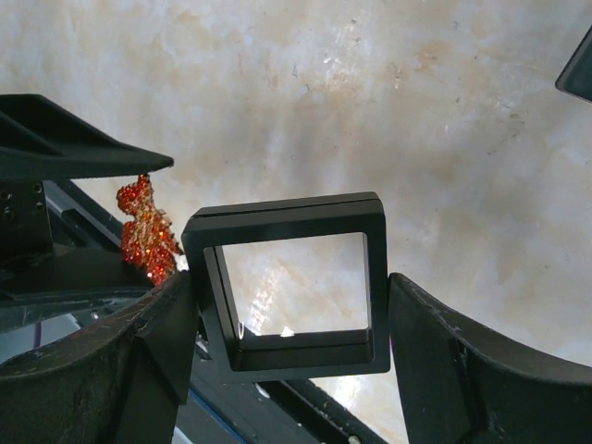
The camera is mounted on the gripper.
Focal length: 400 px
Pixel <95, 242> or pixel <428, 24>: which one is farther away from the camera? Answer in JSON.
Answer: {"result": "pixel <95, 242>"}
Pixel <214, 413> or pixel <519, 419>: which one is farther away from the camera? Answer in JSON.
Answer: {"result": "pixel <214, 413>"}
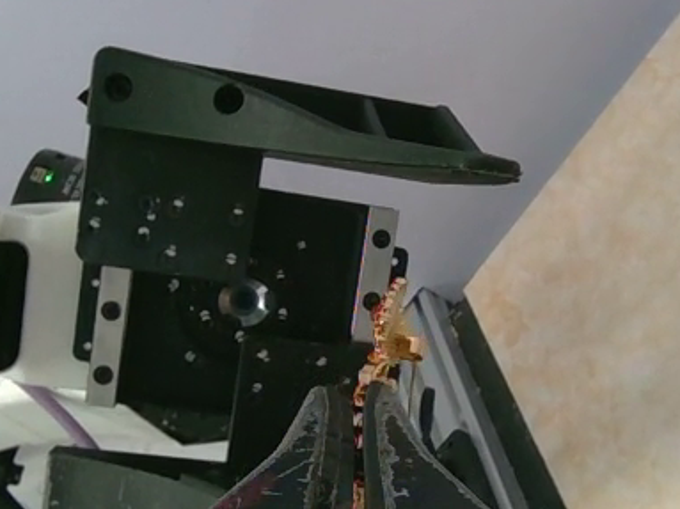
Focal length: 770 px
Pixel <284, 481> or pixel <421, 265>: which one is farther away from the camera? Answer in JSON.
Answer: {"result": "pixel <421, 265>"}
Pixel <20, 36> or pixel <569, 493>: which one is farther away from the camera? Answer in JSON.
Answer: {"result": "pixel <20, 36>"}
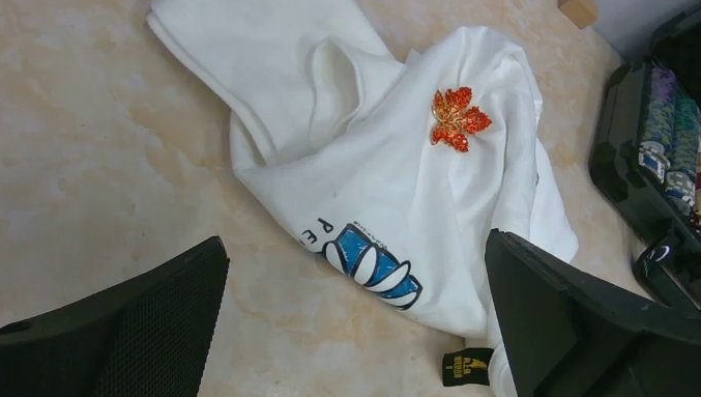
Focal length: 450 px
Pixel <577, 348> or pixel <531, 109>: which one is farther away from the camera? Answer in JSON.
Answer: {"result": "pixel <531, 109>"}
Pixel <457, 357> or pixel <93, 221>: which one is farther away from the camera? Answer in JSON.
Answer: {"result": "pixel <457, 357>"}
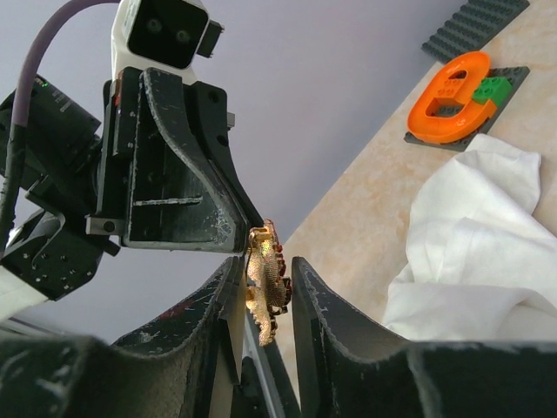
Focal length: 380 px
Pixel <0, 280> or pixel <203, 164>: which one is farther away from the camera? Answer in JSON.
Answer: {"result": "pixel <0, 280>"}
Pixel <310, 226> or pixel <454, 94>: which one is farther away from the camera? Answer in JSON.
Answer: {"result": "pixel <310, 226>"}
